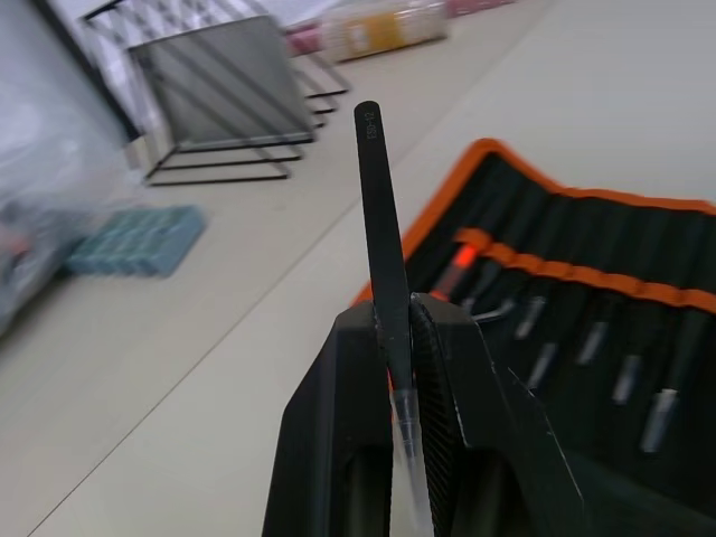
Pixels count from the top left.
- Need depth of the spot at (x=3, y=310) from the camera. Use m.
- 0.305 m.
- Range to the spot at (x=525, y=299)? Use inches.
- 8.1 in.
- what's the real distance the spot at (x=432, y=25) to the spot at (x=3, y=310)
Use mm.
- 462 mm.
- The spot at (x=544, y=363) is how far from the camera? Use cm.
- 18.3 cm.
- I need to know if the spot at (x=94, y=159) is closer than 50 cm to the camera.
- Yep.
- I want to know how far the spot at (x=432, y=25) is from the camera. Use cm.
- 46.1 cm.
